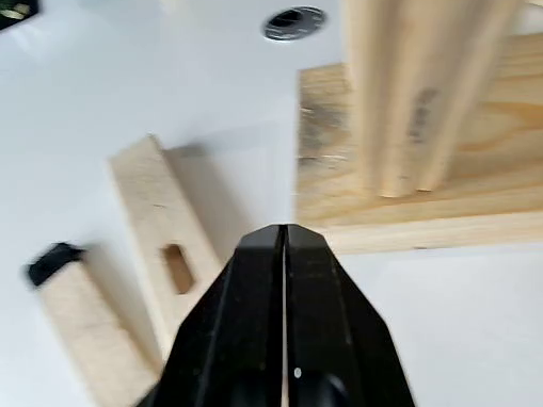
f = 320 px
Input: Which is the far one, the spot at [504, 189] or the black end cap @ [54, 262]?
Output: the black end cap @ [54, 262]
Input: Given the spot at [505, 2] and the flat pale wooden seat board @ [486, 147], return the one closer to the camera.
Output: the spot at [505, 2]
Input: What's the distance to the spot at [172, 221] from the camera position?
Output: 180 mm
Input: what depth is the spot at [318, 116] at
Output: 201 mm
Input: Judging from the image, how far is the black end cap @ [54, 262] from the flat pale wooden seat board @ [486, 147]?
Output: 246 mm
